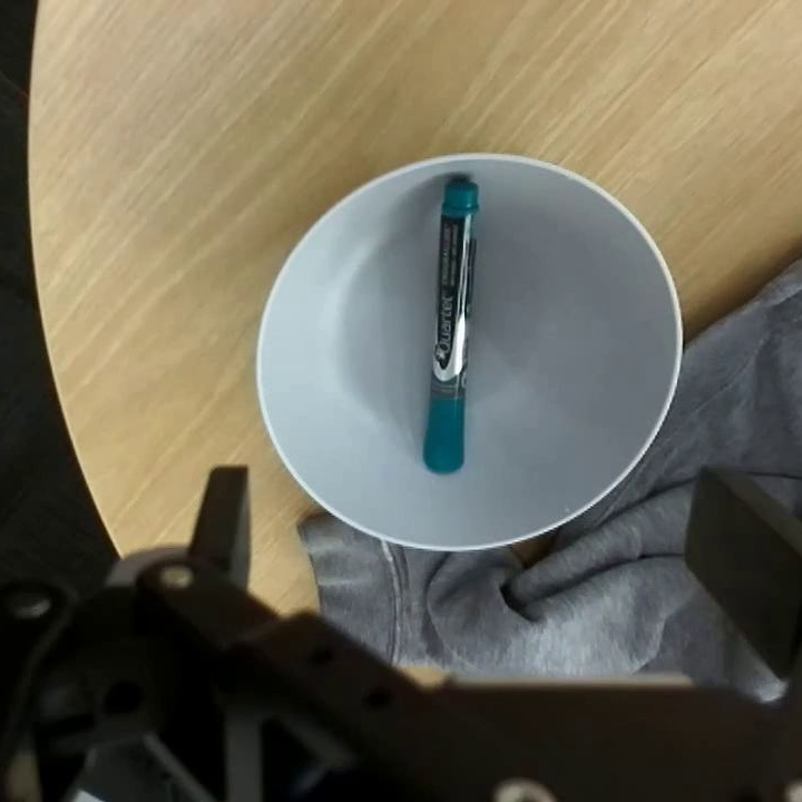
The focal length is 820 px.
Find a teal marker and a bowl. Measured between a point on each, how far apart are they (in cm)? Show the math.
Teal marker: pixel (443, 452), depth ≈ 38.9 cm
Bowl: pixel (577, 332), depth ≈ 37.2 cm
Offset in the image plane ≈ 8.1 cm
Depth offset = 38.9 − 37.2 = 1.7 cm
Total distance = √(offset in the image plane² + depth offset²) = √(8.1² + 1.7²) = 8.3 cm
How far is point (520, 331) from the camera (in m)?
0.383
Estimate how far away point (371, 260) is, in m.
0.359
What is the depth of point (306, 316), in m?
0.347
